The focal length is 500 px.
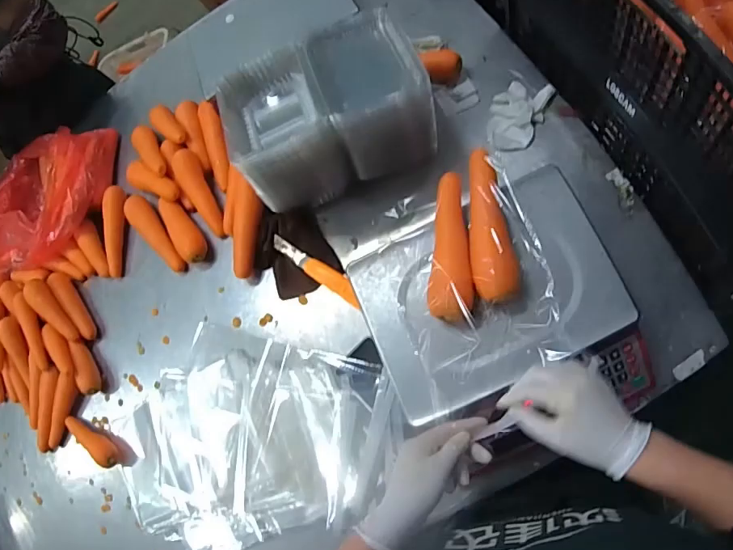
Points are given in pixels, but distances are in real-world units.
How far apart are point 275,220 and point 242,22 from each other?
0.385 metres

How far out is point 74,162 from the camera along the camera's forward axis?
33.82 inches

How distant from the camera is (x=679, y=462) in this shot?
35.5 cm

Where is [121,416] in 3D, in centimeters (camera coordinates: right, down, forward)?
(-44.9, 24.9, 79.9)

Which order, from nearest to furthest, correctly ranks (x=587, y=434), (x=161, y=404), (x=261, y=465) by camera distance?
(x=587, y=434), (x=261, y=465), (x=161, y=404)

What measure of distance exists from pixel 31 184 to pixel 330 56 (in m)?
0.923

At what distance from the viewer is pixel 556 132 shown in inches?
27.63

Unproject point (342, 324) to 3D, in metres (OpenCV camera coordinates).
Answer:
(-0.036, 0.072, 0.723)

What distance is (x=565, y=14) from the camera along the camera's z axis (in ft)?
1.937

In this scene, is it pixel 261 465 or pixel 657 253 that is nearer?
pixel 657 253

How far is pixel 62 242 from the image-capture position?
0.869 metres

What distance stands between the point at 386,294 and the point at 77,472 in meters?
0.725

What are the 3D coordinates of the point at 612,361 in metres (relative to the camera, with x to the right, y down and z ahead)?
(0.295, 0.104, 0.540)

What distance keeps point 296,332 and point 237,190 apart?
0.248 meters

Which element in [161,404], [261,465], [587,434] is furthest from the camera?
[161,404]

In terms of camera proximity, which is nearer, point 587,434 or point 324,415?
point 587,434

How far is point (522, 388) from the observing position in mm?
449

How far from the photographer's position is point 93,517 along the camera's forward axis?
762 mm

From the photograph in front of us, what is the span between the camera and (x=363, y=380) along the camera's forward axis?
686mm

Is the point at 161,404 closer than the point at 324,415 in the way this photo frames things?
No

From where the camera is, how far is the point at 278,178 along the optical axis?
25.70 inches

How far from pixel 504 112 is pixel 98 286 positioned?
0.808 metres

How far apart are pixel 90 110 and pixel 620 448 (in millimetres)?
1197
